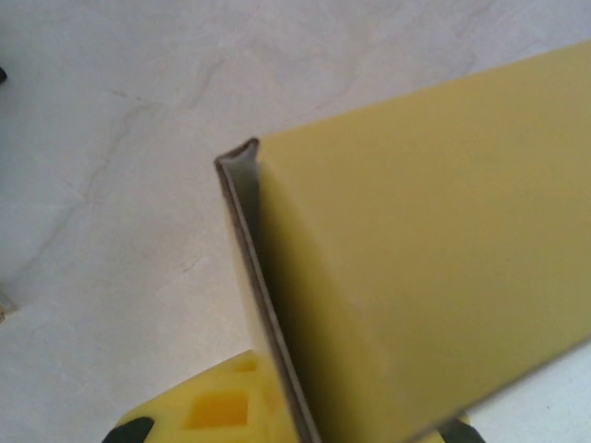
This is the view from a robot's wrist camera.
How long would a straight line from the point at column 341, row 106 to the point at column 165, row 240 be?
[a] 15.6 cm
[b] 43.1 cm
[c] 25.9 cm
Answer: [a] 15.6 cm
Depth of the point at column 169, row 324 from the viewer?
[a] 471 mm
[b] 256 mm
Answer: [b] 256 mm
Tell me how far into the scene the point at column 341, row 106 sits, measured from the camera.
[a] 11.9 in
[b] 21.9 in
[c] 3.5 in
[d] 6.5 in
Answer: [a] 11.9 in
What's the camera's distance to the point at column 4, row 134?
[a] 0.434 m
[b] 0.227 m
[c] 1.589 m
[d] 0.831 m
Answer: [b] 0.227 m
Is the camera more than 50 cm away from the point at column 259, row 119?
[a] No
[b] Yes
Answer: [a] No
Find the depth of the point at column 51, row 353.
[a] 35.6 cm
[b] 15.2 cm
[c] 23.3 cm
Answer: [c] 23.3 cm
